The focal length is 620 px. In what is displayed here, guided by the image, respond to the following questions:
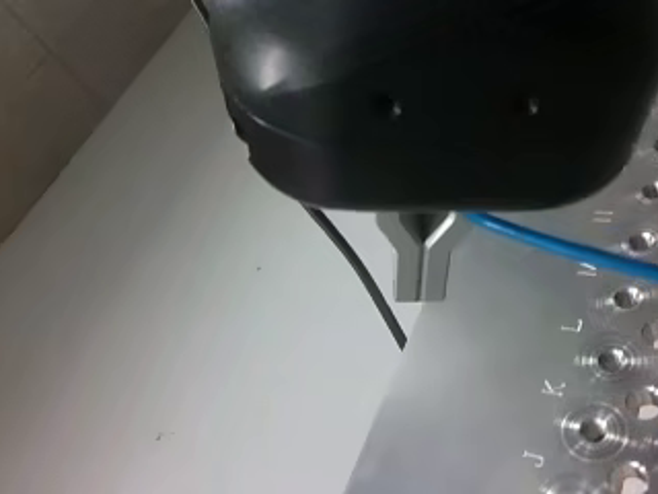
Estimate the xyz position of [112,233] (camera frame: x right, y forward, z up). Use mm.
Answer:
(-606, 1803, 36)

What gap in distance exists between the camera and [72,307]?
1.651 meters

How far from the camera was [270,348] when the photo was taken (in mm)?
1207

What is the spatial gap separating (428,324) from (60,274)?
1.776m

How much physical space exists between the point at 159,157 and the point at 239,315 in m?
0.839

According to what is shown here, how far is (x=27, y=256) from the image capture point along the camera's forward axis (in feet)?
6.452

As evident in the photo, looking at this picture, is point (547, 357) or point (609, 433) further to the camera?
point (547, 357)

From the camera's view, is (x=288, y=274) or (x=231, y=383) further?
(x=288, y=274)

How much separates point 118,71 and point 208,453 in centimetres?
176.5

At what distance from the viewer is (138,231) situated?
1.742m

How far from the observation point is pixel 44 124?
2217mm

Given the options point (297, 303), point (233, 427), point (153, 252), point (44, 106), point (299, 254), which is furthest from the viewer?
point (44, 106)

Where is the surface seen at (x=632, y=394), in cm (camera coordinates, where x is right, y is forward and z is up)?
(7.7, 15.3, -3.7)

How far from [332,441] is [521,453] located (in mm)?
887

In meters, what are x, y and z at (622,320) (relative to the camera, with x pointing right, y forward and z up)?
(0.081, 0.167, -0.020)

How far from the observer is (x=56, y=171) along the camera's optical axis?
2258 mm

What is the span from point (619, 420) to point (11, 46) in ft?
7.719

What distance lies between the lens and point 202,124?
6.448ft

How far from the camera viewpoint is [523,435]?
6.33 inches

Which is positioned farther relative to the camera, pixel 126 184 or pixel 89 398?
pixel 126 184

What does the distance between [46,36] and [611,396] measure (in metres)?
2.411

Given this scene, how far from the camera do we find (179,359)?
1.319 meters

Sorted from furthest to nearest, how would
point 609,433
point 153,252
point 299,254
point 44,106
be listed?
point 44,106, point 153,252, point 299,254, point 609,433
